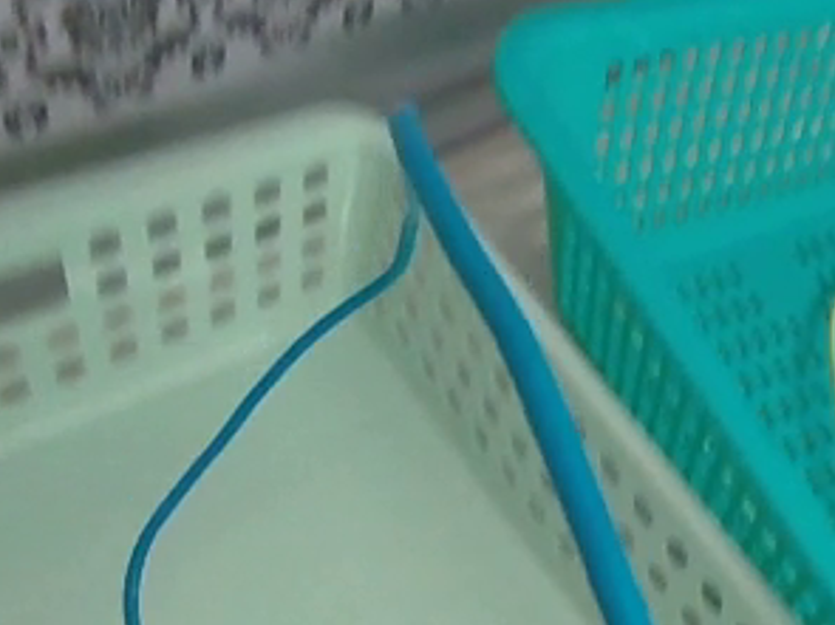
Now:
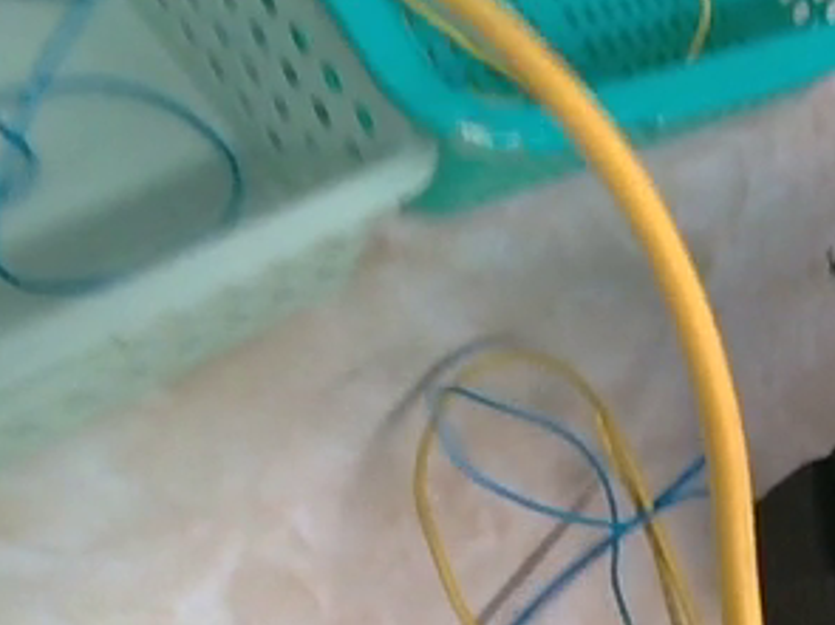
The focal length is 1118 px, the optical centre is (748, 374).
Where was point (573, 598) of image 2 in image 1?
out of view
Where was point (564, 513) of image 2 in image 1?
out of view
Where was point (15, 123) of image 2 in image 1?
out of view
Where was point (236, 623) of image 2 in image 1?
out of view
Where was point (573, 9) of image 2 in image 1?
out of view
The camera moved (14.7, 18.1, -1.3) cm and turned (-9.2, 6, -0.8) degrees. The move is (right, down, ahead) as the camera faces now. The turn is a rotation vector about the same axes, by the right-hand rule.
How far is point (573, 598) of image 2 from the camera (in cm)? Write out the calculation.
Same point in image 1: out of view, so can't triangulate
Depth ~ 34.3 cm
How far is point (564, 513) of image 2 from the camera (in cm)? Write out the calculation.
Same point in image 1: out of view, so can't triangulate
Depth ~ 35.4 cm
